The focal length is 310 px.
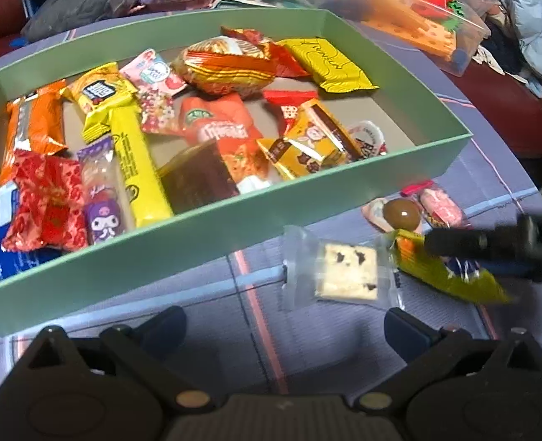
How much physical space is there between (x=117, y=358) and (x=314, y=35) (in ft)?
1.275

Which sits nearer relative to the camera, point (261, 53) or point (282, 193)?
point (282, 193)

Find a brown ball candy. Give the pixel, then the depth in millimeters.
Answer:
(401,214), 209 millimeters

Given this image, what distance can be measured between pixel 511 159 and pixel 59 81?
552 mm

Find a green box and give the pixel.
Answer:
[205,250]

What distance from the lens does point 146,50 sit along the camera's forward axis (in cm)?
26.3

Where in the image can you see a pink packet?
(439, 208)

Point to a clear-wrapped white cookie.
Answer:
(344,273)

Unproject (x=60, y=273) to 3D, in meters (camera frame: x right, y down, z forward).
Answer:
(-0.094, 0.023, 0.114)

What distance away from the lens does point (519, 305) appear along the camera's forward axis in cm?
19.4

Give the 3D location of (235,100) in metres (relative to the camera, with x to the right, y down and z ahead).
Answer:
(-0.029, -0.097, 0.239)

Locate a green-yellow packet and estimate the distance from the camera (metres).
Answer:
[447,275], 0.174 metres

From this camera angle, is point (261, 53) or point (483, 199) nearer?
point (261, 53)

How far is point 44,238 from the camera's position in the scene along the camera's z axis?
13.9 cm

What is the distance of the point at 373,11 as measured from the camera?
53.3cm

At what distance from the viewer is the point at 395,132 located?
0.279m

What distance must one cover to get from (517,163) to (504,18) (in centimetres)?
69.2

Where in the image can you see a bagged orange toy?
(418, 20)

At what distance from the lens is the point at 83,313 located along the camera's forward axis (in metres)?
0.150

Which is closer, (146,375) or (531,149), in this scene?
(146,375)

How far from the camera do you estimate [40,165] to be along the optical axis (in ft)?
0.546

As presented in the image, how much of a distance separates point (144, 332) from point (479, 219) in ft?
0.907

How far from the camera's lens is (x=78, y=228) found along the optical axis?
0.156 meters
